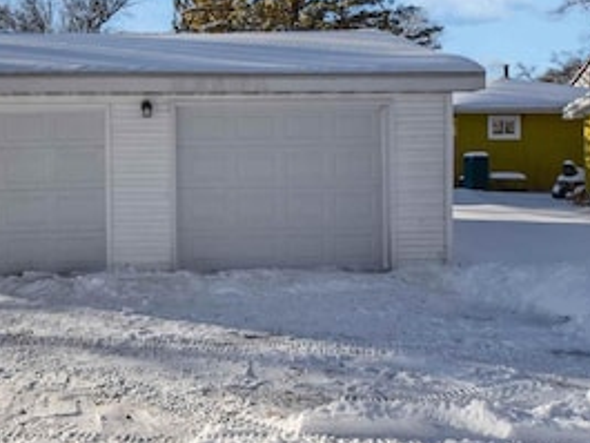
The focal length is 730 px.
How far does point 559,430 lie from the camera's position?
4055mm

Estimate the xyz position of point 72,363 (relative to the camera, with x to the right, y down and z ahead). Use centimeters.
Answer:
(-154, 98, 494)

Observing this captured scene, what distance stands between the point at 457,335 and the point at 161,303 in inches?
101

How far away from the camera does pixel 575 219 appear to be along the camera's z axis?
13.8m

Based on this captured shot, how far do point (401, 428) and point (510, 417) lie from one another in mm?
622

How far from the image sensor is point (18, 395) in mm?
4266

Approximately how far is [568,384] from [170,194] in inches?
183

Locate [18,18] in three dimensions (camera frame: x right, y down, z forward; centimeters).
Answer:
(-1270, -934, 3162)

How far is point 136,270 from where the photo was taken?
8.19 m

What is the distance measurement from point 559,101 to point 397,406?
18.2 meters

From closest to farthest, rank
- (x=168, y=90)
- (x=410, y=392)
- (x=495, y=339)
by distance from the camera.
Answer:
1. (x=410, y=392)
2. (x=495, y=339)
3. (x=168, y=90)

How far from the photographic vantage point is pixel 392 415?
13.7ft

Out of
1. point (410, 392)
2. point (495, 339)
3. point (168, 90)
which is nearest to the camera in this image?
point (410, 392)

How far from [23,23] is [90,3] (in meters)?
3.28

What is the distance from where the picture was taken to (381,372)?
4.97 metres

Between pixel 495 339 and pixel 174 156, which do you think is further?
pixel 174 156

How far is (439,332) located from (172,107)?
12.7 ft

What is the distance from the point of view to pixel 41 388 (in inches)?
173

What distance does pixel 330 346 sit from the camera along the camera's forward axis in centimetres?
558

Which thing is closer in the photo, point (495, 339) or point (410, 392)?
point (410, 392)

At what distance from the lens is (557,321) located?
21.8 ft

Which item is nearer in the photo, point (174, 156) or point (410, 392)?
point (410, 392)

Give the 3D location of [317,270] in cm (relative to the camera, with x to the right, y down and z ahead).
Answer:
(20, 54, 860)
